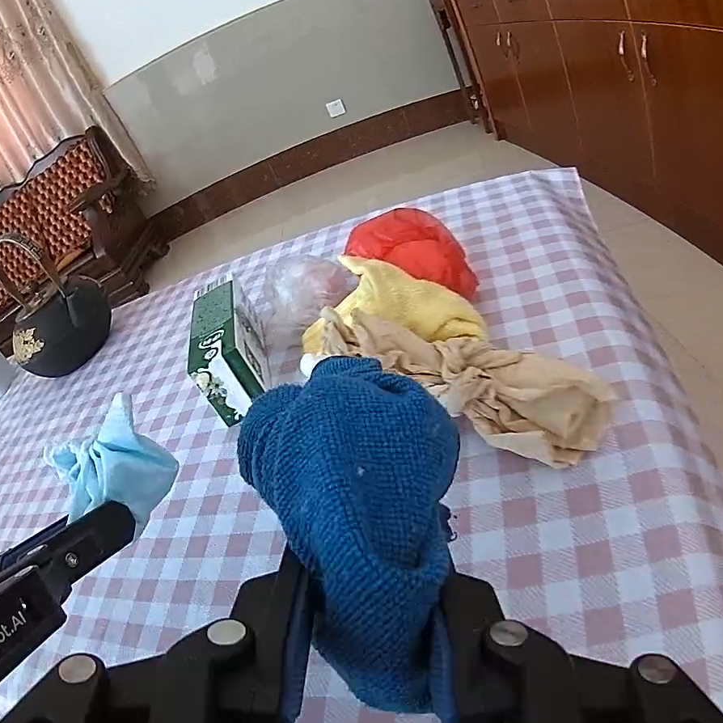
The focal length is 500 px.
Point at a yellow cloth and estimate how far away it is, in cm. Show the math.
Position in the image: (435, 313)
Edge pixels: (356, 289), (483, 320)
Size in pixels = √((483 - 356)² + (320 - 289)²) = 131 px
True size ≈ 7.3 cm
Distance = focal length · true size / size in pixels = 500 · 7.3 / 131 = 27.9 cm
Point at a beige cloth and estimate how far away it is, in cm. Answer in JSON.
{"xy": [539, 408], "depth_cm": 21.1}
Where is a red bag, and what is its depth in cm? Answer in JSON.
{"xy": [412, 239], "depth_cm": 32.7}
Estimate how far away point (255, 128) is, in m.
2.264
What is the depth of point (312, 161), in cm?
241.9
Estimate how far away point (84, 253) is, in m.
1.887
